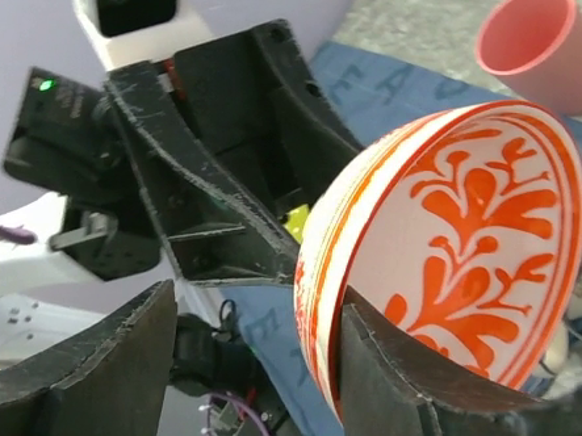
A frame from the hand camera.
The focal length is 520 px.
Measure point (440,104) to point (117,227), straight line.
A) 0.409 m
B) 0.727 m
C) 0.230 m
A

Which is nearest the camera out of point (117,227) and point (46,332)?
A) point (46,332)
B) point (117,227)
B

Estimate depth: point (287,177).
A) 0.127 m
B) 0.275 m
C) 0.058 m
B

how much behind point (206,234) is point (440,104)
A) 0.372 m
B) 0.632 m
A

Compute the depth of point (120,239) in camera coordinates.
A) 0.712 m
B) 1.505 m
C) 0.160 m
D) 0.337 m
D

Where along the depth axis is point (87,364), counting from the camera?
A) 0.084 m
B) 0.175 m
A

